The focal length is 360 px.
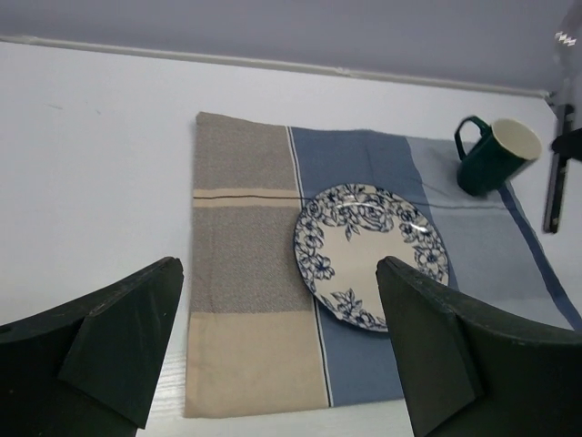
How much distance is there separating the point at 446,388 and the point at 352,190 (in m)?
0.445

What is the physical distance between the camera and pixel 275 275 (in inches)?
17.37

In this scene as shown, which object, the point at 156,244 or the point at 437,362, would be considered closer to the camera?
the point at 437,362

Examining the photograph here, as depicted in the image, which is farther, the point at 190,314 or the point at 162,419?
the point at 190,314

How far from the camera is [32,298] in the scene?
37.0 cm

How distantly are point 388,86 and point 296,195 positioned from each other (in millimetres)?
348

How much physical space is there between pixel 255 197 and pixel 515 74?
0.688 m

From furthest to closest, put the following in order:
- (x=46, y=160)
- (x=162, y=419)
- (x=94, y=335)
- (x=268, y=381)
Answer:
1. (x=46, y=160)
2. (x=268, y=381)
3. (x=162, y=419)
4. (x=94, y=335)

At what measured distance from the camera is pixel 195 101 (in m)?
0.567

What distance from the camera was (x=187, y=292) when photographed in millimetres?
408

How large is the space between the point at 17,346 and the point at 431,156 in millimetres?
634

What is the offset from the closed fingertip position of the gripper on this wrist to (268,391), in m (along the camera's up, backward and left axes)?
(-0.159, -0.223, 0.020)

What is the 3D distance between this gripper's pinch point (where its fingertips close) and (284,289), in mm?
291

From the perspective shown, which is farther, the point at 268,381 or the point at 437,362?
the point at 268,381

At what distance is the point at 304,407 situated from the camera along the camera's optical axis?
14.61 inches

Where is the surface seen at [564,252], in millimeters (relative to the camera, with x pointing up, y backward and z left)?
(-46, -567, -436)

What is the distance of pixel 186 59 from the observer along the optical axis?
621 millimetres

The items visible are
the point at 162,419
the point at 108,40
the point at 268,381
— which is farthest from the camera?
the point at 108,40

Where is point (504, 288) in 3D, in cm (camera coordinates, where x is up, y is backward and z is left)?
(-9.2, -50.2, -30.0)

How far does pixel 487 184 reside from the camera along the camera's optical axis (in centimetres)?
56.0

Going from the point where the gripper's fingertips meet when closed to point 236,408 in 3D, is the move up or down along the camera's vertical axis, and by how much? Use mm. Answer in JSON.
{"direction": "down", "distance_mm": 170}

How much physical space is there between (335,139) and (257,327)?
32.8 centimetres

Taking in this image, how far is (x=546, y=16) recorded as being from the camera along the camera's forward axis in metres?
0.673

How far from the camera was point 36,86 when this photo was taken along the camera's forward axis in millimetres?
517

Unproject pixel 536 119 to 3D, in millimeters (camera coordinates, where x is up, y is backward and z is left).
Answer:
(223, -755, -522)

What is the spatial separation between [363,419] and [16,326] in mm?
379

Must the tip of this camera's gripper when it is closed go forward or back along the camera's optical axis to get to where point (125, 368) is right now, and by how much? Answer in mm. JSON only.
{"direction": "back", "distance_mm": 49}
